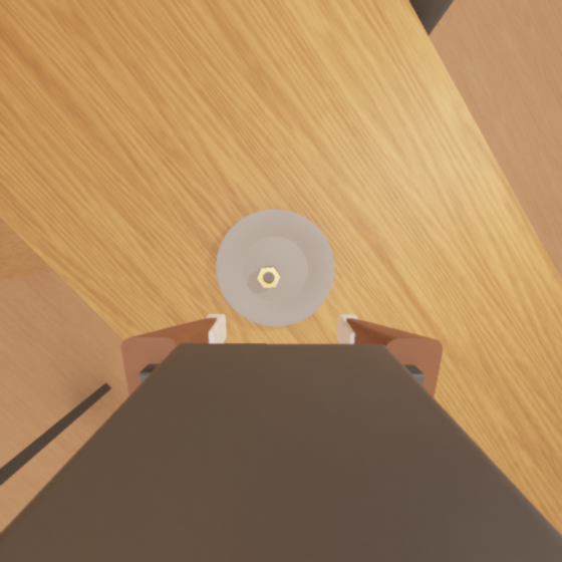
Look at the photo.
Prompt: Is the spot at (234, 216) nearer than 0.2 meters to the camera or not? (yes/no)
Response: No.

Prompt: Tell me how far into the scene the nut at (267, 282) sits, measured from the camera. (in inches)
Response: Estimated at 16.7 inches.

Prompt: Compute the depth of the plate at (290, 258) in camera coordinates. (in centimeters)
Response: The plate at (290, 258) sits about 42.2 centimeters away.

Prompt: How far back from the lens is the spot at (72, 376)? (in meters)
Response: I'd say 1.350 meters.

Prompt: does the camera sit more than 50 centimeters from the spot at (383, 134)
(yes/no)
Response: No.

